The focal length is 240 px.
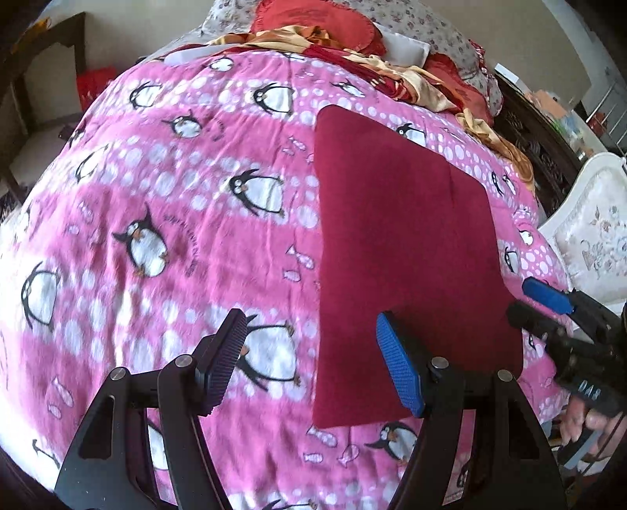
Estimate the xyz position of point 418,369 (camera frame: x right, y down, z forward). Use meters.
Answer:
(0.037, 0.038, 0.070)

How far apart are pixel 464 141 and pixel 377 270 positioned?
36.0 cm

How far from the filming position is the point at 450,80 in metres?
0.65

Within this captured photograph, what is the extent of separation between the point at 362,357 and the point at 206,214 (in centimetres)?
15.6

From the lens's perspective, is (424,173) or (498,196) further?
(498,196)

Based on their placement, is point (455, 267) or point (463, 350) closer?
point (463, 350)

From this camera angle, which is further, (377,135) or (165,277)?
(377,135)

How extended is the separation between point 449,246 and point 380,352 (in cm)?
10.1

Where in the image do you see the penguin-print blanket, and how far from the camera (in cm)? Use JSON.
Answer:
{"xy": [157, 220], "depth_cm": 16.2}

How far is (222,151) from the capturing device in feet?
0.68

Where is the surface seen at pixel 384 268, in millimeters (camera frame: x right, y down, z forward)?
(46, 7, 145)

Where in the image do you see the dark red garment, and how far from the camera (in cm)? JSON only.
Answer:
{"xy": [404, 251], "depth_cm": 15.3}

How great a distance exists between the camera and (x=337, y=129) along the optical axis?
0.19m

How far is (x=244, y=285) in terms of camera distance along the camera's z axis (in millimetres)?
169

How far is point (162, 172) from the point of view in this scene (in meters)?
0.17

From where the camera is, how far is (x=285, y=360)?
15.5cm

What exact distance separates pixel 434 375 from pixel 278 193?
191mm

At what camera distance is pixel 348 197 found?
159mm

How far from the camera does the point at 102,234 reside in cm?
13.6
